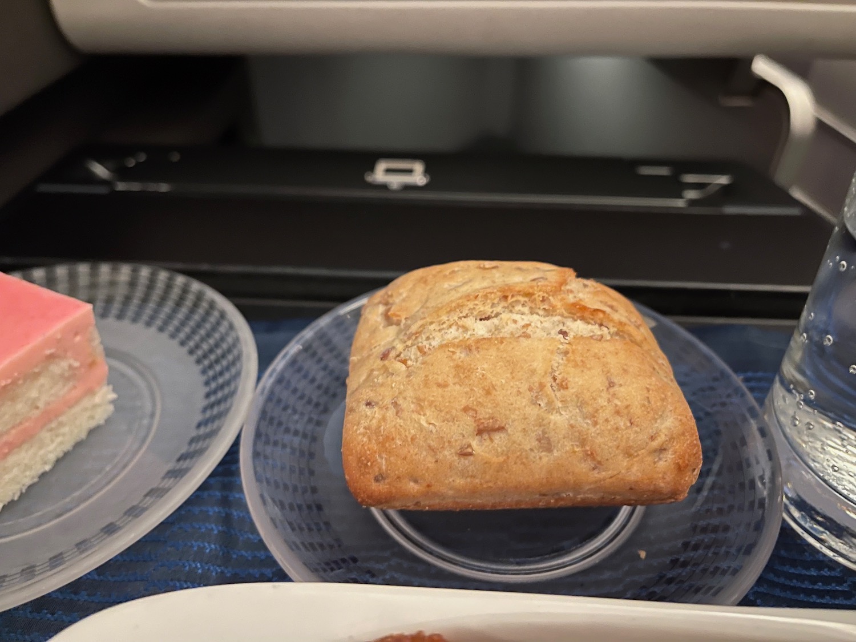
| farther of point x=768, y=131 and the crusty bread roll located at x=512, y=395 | point x=768, y=131 |
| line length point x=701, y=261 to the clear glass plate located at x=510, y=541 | 11 centimeters |
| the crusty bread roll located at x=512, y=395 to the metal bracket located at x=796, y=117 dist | 19 centimeters |
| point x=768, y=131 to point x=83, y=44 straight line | 25 centimeters |
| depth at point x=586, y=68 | 39 centimeters |
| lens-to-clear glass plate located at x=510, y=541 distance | 22 centimeters |
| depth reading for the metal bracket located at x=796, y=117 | 33 centimeters |
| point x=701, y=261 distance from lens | 28 centimeters |
